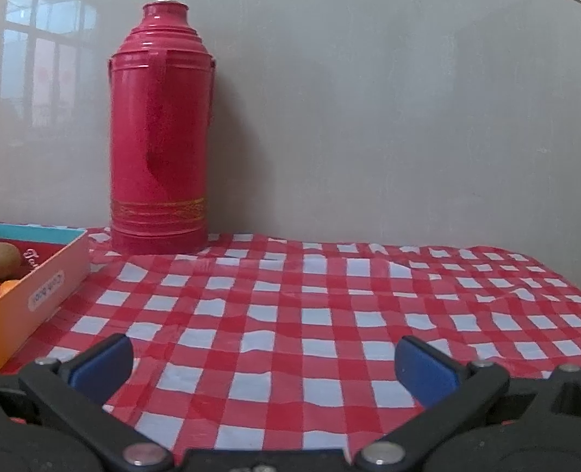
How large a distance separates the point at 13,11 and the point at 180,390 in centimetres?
79.0

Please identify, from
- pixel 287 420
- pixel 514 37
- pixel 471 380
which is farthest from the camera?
pixel 514 37

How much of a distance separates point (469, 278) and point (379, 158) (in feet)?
0.81

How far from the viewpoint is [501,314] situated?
0.43 meters

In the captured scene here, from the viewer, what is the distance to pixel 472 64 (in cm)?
61.4

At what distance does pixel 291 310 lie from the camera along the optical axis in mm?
429

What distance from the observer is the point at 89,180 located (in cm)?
66.8

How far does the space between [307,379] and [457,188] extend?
497mm

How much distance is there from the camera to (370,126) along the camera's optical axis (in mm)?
645

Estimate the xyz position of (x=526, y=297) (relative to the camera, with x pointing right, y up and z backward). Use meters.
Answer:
(0.312, -0.079, -0.465)

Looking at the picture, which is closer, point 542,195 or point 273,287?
point 273,287

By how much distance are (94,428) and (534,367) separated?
392 mm

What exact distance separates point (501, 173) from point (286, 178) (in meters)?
0.39

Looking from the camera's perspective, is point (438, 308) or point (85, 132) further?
point (85, 132)

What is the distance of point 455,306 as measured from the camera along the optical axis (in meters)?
0.45

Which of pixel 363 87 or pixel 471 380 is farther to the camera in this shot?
pixel 363 87

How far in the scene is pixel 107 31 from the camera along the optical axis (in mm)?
598

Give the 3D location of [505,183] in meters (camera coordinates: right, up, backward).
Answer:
(0.395, 0.096, -0.667)

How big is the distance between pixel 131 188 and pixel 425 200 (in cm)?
47.6

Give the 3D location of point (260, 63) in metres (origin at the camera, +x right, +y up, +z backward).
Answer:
(-0.046, 0.281, -0.618)

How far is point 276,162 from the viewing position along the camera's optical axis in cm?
66.1

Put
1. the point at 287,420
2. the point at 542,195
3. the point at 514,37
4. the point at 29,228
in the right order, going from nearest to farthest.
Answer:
the point at 287,420
the point at 29,228
the point at 514,37
the point at 542,195

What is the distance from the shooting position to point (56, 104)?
0.63m
